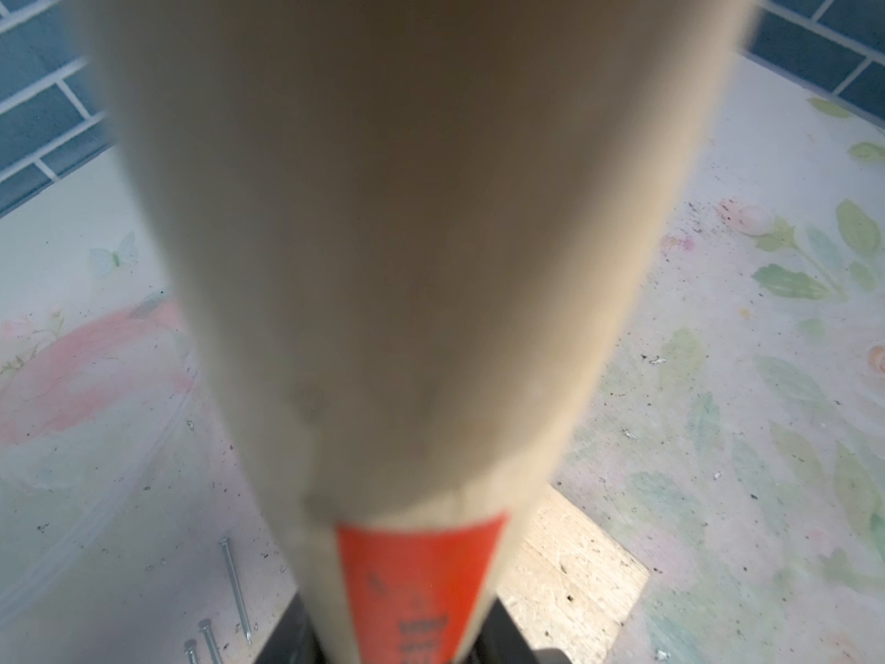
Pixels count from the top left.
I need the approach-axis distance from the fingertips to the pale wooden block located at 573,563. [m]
0.067
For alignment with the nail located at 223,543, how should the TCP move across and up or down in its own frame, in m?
left by 0.110; down by 0.122
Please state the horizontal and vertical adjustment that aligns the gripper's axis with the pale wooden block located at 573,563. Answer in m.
right by 0.096; down by 0.093
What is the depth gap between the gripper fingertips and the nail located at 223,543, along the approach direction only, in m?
0.102
